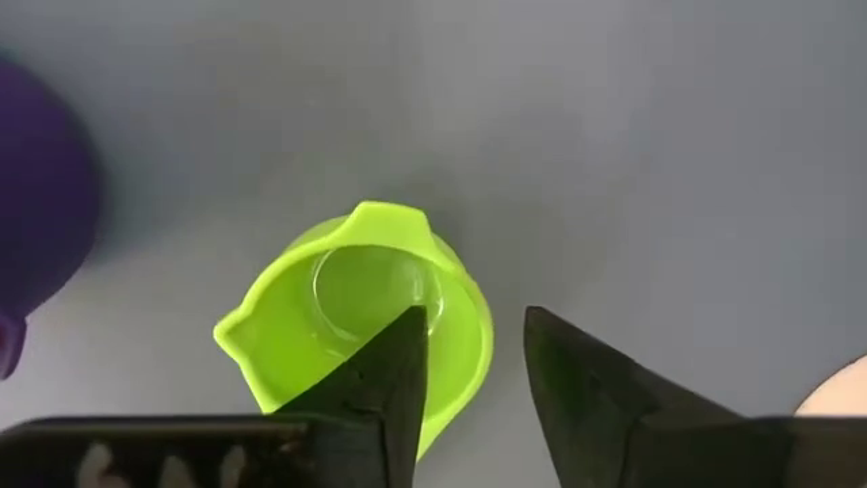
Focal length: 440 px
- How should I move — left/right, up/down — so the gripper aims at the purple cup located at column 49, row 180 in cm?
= left: 10.1, up: 3.6
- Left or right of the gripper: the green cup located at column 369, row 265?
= left
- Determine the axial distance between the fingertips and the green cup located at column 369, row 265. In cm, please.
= 3.0
